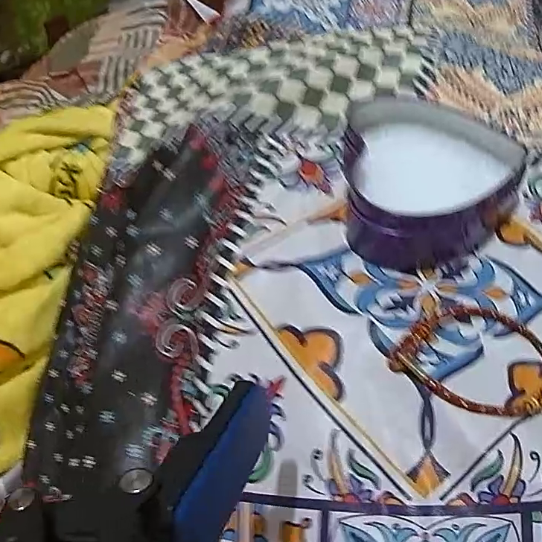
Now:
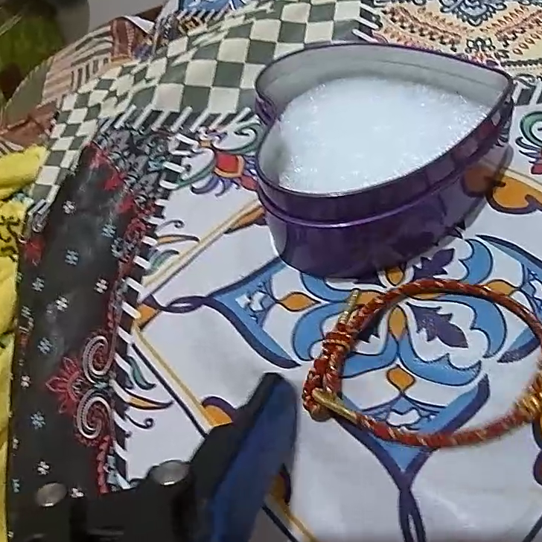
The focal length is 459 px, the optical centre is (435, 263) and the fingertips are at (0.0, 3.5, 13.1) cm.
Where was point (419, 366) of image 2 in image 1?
[440, 330]
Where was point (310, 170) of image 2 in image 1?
[383, 192]
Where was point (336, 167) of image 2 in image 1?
[401, 194]
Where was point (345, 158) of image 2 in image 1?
[408, 188]
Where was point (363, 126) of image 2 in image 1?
[421, 166]
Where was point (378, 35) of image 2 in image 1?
[433, 91]
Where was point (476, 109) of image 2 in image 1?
[500, 168]
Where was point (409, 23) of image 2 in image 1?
[458, 86]
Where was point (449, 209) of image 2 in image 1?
[470, 235]
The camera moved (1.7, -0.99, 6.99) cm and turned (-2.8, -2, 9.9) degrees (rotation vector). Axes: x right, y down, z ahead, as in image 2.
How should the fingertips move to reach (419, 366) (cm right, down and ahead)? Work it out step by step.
Match in image 1: (440, 330)
Lens distortion: small
Without the rotation = (440, 330) rotated by (2.8, 2, -9.9) degrees = (465, 304)
Shift in y = 304 − 366 = -62 px
Pixels from centre = 304 − 263 = 41 px
Depth = (focal length × move down − pixels from centre × move ahead) ÷ shift = (459 × (-0.99) − 41 × 6.99) ÷ (-62) = (-454.41 − 286.59) ÷ (-62) = -741 ÷ (-62) = 12.0 cm
Right of the camera = (x − centre x) × depth ÷ focal length = (419 − 435) × 12.0 ÷ 459 = -0.4 cm
Down from the camera = (y − centre y) × depth ÷ focal length = (366 − 263) × 12.0 ÷ 459 = 2.7 cm
From the fingertips = (right, down, depth) − fingertips = (-0.4, 2.7, 12.0) − (0.0, 3.5, 13.1) = (-0.4, -0.8, -1.1) cm
Between the fingers? yes
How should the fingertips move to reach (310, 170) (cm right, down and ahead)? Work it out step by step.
Match in image 1: (383, 192)
Lens distortion: small
Without the rotation = (383, 192) rotated by (2.8, 2, -9.9) degrees = (385, 178)
Shift in x = 385 − 310 = 75 px
Pixels from centre = 385 − 435 = -50 px
Depth = (focal length × move right − pixels from centre × move ahead) ÷ shift = (459 × 1.7 − (-50) × 6.99) ÷ 75 = (780.3 − (-349.5)) ÷ 75 = 1129.8 ÷ 75 = 15.1 cm
Right of the camera ≈ -4.3 cm
Down from the camera ≈ -3.2 cm
From the fingertips = (right, down, depth) − fingertips = (-4.3, -3.2, 15.1) − (0.0, 3.5, 13.1) = (-4.3, -6.7, 2.0) cm
Between the fingers? no
